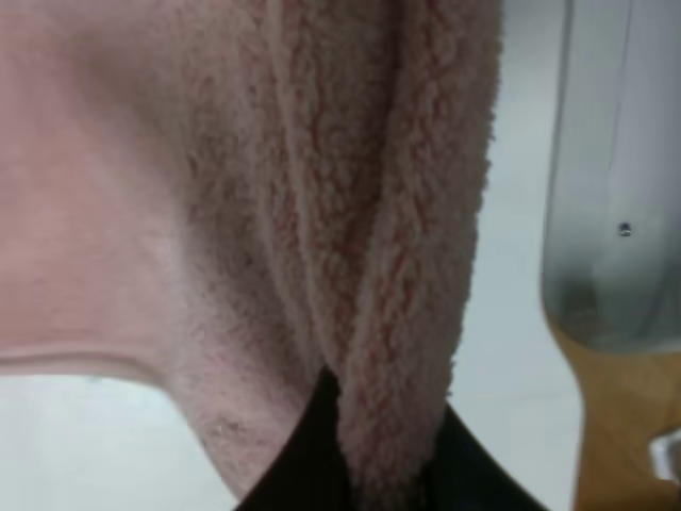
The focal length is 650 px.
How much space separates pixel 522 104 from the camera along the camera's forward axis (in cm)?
19.8

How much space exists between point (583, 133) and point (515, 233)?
38 millimetres

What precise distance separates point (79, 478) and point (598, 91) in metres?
0.211

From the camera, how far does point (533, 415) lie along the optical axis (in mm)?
248

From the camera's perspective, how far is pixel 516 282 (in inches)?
8.80

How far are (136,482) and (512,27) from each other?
0.192 meters

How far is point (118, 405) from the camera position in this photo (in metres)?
0.217

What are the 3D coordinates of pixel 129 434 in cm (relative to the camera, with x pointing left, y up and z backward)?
(7.1, -6.2, -22.1)

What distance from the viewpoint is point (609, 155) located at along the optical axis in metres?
0.208

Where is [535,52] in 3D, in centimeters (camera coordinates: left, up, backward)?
(-5.8, 5.8, -19.2)

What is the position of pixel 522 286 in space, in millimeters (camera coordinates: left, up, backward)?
(-64, -12, -225)

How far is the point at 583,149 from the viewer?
0.206m

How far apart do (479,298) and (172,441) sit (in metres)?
0.116

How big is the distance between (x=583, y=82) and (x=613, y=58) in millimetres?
11

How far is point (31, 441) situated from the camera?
21.6 centimetres

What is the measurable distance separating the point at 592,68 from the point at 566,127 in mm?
18

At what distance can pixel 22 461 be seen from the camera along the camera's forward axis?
0.217m

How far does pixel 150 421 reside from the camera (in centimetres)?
22.0
